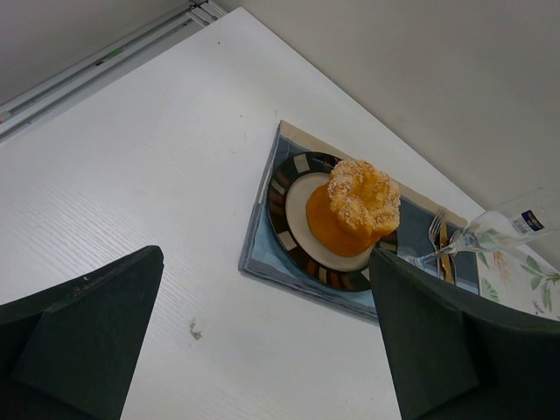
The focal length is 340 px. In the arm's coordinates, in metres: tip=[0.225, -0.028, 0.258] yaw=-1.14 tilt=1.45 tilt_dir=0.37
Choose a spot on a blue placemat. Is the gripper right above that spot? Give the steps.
Blue placemat: pixel (263, 260)
Where the gripper would land: (161, 348)
Offset right in the image ~ 0.100 m
Offset up in the image ~ 0.109 m
Image right, in the arm's axes = (cos(yaw), sin(yaw)) = (cos(-1.14), sin(-1.14)) = (0.418, -0.909)
Image up, in the arm's axes = (-sin(yaw), cos(yaw)) = (0.909, 0.418)
Move = offset right * image right + offset up * image up = 0.100 * (0.418, -0.909) + 0.109 * (0.909, 0.418) = (0.141, -0.045) m
Goal = tip + move = (0.225, -0.028) + (0.141, -0.045) = (0.366, -0.073) m
Length of the move = sqrt(0.141**2 + (-0.045)**2) = 0.148 m
Lined up (within 0.02 m)? 0.148 >= 0.02, so no
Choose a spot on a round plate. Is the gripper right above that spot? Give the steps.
Round plate: pixel (304, 171)
Where the gripper would land: (161, 348)
Offset right in the image ~ 0.157 m
Offset up in the image ~ 0.262 m
Image right, in the arm's axes = (cos(yaw), sin(yaw)) = (cos(-1.14), sin(-1.14)) = (0.418, -0.909)
Image up, in the arm's axes = (-sin(yaw), cos(yaw)) = (0.909, 0.418)
Move = offset right * image right + offset up * image up = 0.157 * (0.418, -0.909) + 0.262 * (0.909, 0.418) = (0.304, -0.033) m
Goal = tip + move = (0.225, -0.028) + (0.304, -0.033) = (0.529, -0.061) m
Length of the move = sqrt(0.304**2 + (-0.033)**2) = 0.306 m
Lined up (within 0.02 m)? 0.306 >= 0.02, so no
